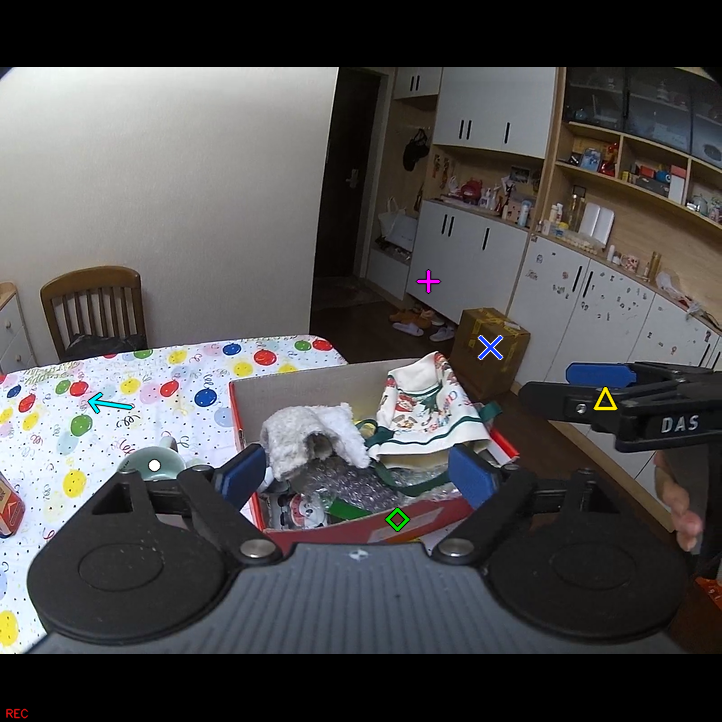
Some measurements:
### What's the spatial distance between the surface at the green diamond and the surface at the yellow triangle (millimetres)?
203 mm

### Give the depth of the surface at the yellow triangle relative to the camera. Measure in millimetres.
121 mm

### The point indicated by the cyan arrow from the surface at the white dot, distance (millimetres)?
252 mm

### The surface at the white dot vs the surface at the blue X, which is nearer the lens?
the surface at the white dot

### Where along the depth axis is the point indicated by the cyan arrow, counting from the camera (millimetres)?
423 mm

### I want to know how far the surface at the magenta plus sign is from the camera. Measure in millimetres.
2391 mm

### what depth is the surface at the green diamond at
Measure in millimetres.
270 mm

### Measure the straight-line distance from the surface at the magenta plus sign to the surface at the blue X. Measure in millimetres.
899 mm

